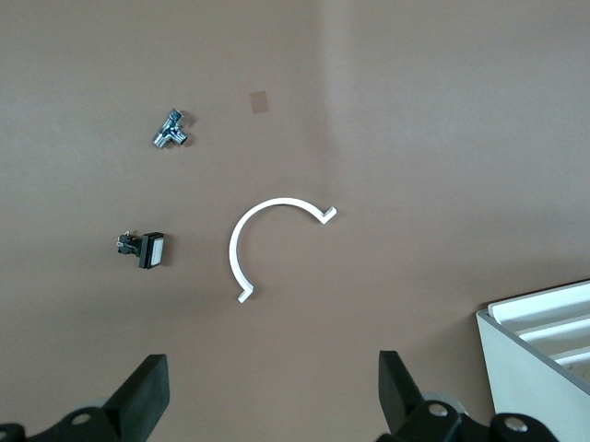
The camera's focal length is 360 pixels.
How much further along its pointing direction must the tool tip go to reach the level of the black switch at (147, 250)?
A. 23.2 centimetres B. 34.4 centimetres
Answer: B. 34.4 centimetres
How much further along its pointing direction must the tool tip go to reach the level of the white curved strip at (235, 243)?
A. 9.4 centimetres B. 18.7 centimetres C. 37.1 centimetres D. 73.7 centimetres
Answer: C. 37.1 centimetres
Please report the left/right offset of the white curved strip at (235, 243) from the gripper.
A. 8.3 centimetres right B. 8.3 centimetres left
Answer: B. 8.3 centimetres left
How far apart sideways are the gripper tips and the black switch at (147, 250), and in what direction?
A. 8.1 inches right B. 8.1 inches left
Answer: B. 8.1 inches left
